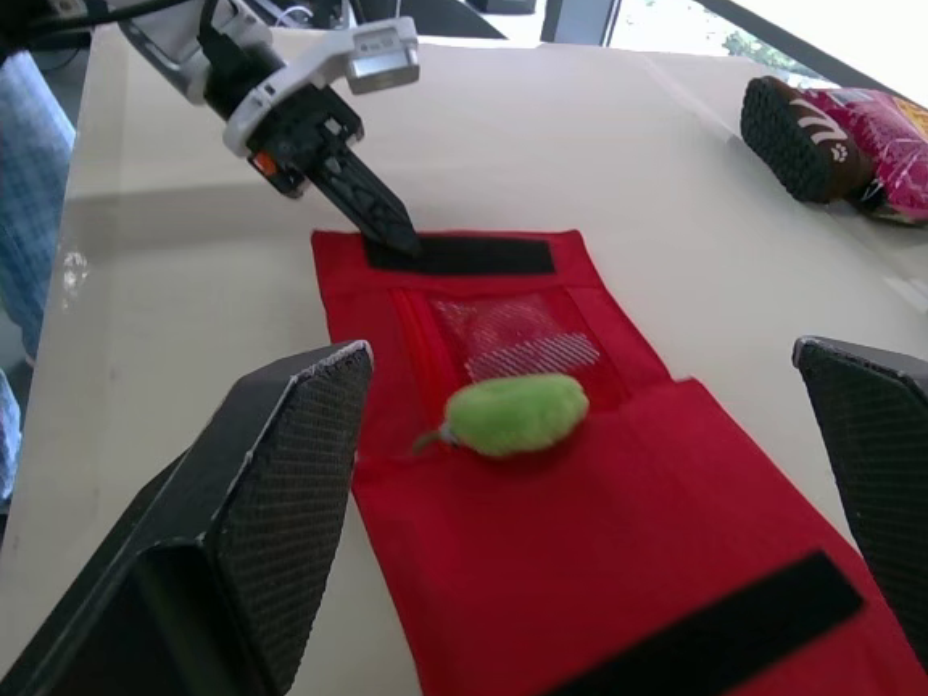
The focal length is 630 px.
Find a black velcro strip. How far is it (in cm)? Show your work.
Pixel: (448, 255)
Opposite edges: (366, 256), (551, 256)
Span in the image = 551 − 366 = 185 px
Physical span ≈ 12.0 cm
Distance from the camera = focal length × physical span / span in the image = 630 × 12.0 / 185 = 40.9 cm
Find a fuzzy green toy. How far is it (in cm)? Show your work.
Pixel: (503, 416)
Opposite edges: (441, 424), (587, 409)
Span in the image = √((587 − 441)² + (424 − 409)²) = 147 px
Physical span ≈ 7.0 cm
Distance from the camera = focal length × physical span / span in the image = 630 × 7.0 / 147 = 30.0 cm
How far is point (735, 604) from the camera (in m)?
0.258
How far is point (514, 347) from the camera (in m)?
0.353
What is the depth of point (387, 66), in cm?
35.0
